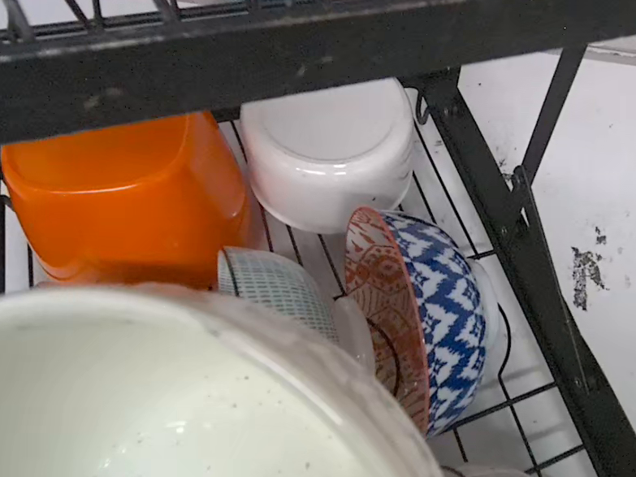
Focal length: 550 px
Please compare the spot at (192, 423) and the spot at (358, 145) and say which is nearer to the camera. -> spot at (192, 423)
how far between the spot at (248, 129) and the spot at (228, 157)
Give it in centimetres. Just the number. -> 2.0
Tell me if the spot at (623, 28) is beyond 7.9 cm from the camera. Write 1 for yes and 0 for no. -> 1
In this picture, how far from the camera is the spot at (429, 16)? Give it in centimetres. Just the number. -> 11.4
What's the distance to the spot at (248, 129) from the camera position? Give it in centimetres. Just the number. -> 33.3
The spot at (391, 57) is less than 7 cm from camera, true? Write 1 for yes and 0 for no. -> 0
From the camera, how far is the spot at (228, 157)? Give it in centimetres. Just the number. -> 34.2
